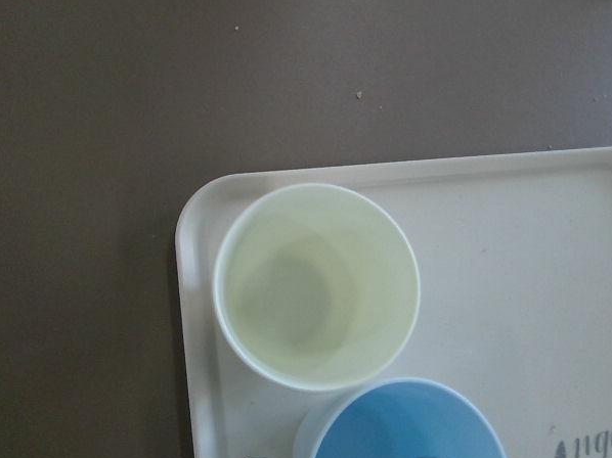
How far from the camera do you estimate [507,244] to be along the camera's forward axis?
0.29 meters

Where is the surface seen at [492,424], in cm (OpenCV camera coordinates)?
(10.3, 10.8, 26.1)

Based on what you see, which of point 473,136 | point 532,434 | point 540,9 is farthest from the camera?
point 540,9

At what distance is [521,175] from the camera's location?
0.30 m

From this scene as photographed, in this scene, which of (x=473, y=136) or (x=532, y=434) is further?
(x=473, y=136)

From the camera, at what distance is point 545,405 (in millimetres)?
269

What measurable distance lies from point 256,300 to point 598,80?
282mm

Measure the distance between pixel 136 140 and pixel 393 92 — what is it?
0.15 metres

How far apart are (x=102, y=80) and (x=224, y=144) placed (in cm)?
7.4

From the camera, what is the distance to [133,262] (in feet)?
0.80

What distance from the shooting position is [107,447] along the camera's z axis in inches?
8.77

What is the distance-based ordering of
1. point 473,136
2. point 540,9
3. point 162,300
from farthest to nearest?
point 540,9 > point 473,136 > point 162,300

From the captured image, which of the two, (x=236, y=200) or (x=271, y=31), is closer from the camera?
(x=236, y=200)

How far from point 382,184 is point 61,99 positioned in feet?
0.59

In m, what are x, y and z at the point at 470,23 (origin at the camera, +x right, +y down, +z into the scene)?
(0.110, -0.139, 0.319)

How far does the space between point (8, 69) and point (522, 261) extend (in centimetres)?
30.8

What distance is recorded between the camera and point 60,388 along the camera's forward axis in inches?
8.83

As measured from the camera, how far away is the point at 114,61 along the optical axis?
0.867ft

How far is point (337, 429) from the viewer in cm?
24.1

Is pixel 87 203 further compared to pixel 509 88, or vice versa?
pixel 509 88

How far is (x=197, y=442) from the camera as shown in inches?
8.94

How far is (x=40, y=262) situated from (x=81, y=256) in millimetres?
19

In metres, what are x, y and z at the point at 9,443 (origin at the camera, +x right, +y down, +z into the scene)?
(-0.134, 0.097, 0.215)
